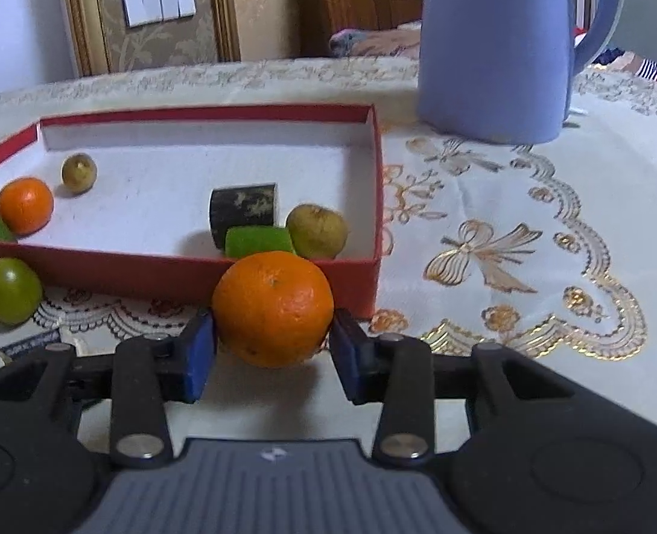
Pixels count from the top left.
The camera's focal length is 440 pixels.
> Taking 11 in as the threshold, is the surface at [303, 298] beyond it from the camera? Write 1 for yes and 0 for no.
0
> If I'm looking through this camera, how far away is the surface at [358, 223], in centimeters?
25.9 cm
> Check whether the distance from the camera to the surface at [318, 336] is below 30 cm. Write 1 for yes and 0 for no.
1
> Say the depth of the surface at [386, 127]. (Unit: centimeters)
38.1 cm
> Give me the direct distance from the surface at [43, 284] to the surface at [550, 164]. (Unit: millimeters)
362 mm
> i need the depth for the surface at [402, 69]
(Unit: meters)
0.550 m
